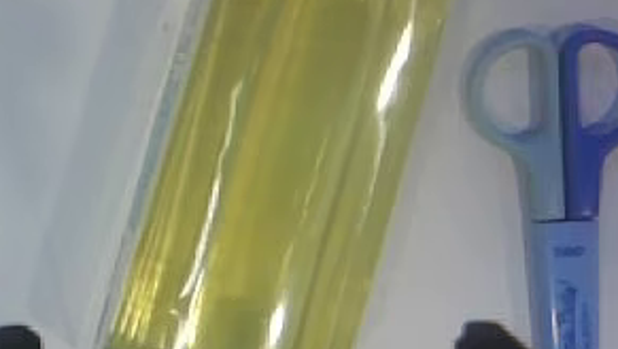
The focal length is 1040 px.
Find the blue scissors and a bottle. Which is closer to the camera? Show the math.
Blue scissors: at (561, 154), depth ≈ 30.1 cm
Bottle: at (264, 198), depth ≈ 24.3 cm
Comparison: 24.3 < 30.1
Closer: bottle
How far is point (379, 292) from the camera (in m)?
0.305
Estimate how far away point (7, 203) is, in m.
0.295
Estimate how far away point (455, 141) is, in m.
0.305
